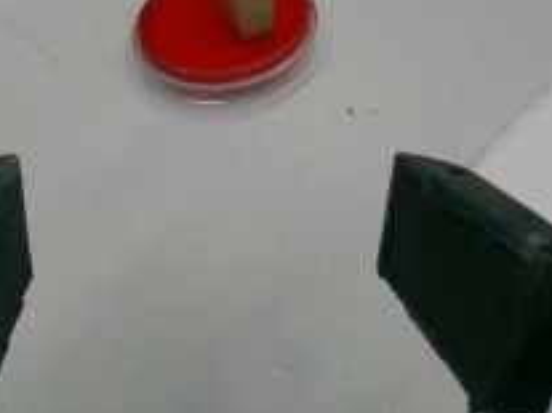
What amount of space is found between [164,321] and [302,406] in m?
0.053

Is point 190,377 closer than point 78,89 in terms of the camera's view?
Yes

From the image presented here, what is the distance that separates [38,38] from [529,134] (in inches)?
8.66

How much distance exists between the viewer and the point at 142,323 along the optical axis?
19.1 cm

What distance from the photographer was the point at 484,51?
0.845 feet

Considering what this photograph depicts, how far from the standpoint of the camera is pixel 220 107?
0.245 m

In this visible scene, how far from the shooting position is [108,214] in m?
0.216

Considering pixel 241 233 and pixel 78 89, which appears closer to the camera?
pixel 241 233

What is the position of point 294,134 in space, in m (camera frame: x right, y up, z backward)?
(0.006, 0.028, -0.236)

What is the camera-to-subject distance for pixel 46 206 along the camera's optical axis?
21.8 cm

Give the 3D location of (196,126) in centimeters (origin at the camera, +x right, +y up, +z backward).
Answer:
(-3.4, 3.3, -24.0)

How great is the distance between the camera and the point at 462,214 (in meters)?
0.095

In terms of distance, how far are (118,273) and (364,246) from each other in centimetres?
8.7

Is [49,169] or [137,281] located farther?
[49,169]

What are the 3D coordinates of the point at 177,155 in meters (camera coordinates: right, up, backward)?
(-0.040, 0.020, -0.231)

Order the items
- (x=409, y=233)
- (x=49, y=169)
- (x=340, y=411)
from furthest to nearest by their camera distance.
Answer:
(x=49, y=169) > (x=340, y=411) > (x=409, y=233)

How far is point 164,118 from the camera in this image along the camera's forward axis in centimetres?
24.3

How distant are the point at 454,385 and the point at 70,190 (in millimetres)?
153

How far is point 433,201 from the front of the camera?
10.2 cm

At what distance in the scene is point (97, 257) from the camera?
0.674 feet

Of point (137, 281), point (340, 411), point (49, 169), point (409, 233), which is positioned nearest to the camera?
point (409, 233)

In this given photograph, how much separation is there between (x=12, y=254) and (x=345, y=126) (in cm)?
16.5
